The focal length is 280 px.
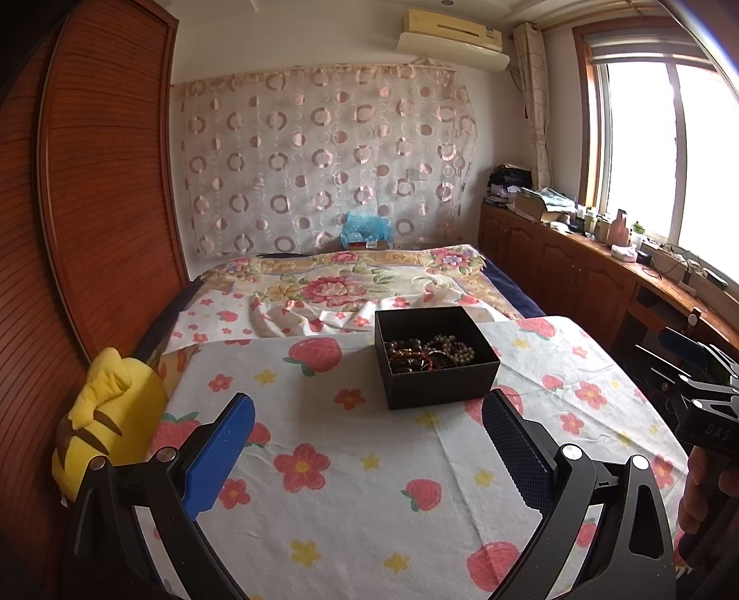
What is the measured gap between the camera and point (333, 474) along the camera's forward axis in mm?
237

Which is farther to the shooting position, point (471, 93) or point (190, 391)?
point (471, 93)

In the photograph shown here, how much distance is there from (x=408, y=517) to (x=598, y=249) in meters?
1.576

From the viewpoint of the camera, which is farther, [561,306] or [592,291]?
[561,306]

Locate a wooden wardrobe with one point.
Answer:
(93, 185)

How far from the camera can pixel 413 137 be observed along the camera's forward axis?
1.783 m

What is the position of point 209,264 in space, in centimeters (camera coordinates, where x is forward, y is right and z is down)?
(202.0, -129.3, -39.9)

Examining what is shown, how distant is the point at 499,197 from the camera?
194.1cm

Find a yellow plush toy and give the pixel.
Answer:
[106,416]

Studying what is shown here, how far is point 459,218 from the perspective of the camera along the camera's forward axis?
7.028ft

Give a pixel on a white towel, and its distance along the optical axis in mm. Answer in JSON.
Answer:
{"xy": [350, 498], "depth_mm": 215}

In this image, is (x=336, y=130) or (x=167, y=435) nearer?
(x=167, y=435)

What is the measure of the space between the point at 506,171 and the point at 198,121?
2.353 m

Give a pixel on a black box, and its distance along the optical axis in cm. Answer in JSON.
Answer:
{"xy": [439, 387], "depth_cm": 29.3}

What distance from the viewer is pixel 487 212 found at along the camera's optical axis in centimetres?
206.0

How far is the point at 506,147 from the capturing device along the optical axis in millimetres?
1879

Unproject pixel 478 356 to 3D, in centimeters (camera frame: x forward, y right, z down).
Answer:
(33.6, 13.8, 5.3)

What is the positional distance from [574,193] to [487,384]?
6.574ft

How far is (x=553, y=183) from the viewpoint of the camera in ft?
5.472

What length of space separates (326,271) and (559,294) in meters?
1.322

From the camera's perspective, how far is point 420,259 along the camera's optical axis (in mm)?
1438

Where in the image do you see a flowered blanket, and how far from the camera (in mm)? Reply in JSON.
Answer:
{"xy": [332, 285], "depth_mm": 1216}
